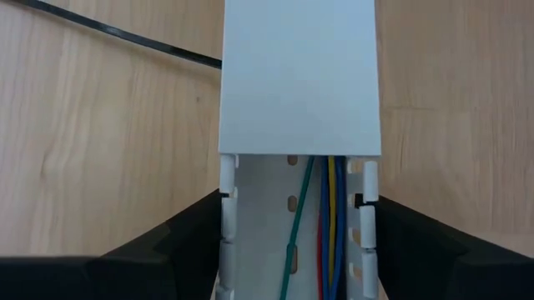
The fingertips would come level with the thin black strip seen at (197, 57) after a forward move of 49 mm.
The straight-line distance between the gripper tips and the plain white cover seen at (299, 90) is 45 mm.
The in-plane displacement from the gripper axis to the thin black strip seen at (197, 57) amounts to 47 mm left and 54 mm up.
